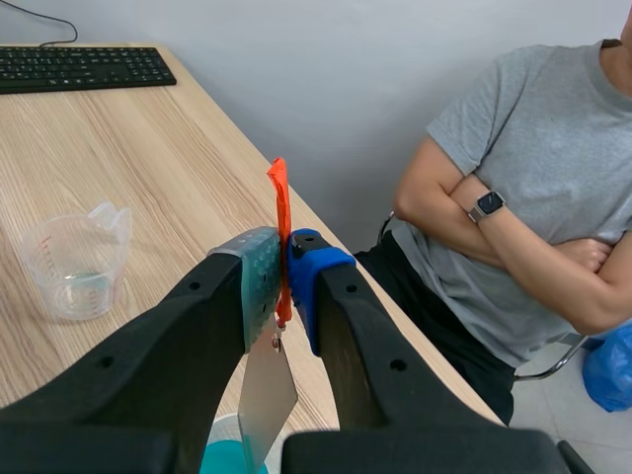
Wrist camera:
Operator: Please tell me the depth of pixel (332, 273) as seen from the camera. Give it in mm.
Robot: 99 mm
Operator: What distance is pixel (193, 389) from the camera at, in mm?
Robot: 83 mm
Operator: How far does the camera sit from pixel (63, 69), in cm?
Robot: 66.3 cm
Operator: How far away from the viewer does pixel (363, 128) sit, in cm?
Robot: 96.3 cm
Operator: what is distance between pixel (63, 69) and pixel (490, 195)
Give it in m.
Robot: 0.777 m
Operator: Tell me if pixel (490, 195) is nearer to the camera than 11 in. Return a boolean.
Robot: False
